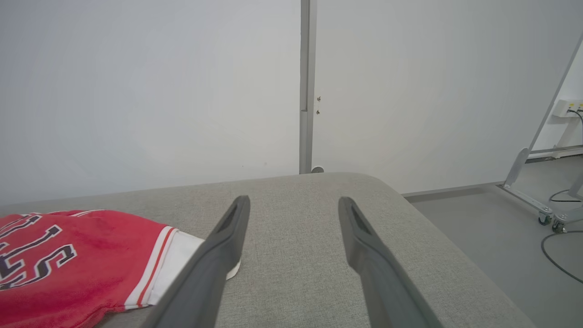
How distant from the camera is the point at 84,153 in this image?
0.53 metres

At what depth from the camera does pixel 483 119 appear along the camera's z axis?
0.82m

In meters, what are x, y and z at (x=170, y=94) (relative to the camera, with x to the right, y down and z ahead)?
(-0.273, -0.154, 0.511)

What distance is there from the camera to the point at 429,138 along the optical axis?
80.6cm

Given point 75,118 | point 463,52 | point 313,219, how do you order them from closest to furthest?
point 313,219
point 75,118
point 463,52

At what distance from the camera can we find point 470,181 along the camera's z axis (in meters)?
0.96

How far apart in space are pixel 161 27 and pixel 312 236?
49.6cm

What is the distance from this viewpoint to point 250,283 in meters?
0.25

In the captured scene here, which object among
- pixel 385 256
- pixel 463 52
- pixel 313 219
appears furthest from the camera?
pixel 463 52

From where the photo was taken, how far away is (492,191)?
46.09 inches

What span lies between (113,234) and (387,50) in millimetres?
727

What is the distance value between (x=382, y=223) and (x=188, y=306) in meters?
0.34

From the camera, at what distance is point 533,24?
0.68m

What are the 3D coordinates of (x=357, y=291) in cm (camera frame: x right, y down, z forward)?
(7.3, 14.0, 24.3)

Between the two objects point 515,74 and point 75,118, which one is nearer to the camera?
point 75,118

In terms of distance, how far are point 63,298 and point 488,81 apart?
1110 millimetres

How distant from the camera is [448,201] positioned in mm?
1114

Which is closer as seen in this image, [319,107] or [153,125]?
[153,125]

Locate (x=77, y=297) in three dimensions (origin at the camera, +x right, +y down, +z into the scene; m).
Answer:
(-0.197, 0.125, 0.197)

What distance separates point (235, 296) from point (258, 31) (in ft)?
1.64

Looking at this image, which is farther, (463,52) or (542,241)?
(542,241)

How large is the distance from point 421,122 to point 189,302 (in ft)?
2.85

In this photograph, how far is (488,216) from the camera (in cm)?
101.5
